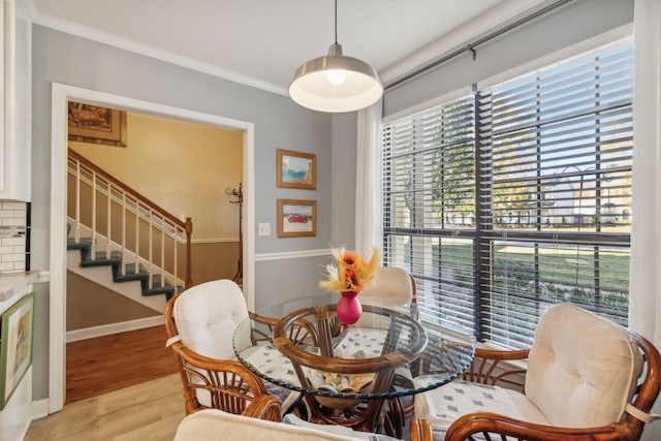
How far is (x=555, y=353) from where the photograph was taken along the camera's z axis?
1229 millimetres

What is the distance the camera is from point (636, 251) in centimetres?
135

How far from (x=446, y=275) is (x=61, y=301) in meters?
2.77

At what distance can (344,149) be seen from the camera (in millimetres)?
3301

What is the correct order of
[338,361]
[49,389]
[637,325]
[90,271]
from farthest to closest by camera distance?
[90,271] → [49,389] → [637,325] → [338,361]

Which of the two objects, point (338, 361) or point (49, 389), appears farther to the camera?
point (49, 389)

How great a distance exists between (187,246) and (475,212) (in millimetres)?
3492

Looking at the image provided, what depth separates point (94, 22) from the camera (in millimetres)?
2084

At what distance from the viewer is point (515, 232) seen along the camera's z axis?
193cm

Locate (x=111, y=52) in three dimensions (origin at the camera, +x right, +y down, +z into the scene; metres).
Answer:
(-1.63, -1.25, 2.26)

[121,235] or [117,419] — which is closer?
[117,419]

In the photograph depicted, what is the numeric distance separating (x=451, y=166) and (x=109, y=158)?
14.0ft

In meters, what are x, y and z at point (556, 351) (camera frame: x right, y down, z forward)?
(0.90, 0.53, 1.22)

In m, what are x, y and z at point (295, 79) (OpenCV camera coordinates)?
(-0.16, -0.64, 1.38)

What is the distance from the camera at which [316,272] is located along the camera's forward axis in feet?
11.0

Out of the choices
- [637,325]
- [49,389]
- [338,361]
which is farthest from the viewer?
[49,389]

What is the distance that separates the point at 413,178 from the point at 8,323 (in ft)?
8.87

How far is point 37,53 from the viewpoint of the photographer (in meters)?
2.02

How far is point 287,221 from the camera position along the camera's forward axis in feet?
10.3

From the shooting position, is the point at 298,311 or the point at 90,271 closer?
the point at 298,311

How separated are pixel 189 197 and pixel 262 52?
2957 millimetres

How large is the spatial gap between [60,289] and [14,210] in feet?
1.92

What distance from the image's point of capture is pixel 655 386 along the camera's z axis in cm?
90
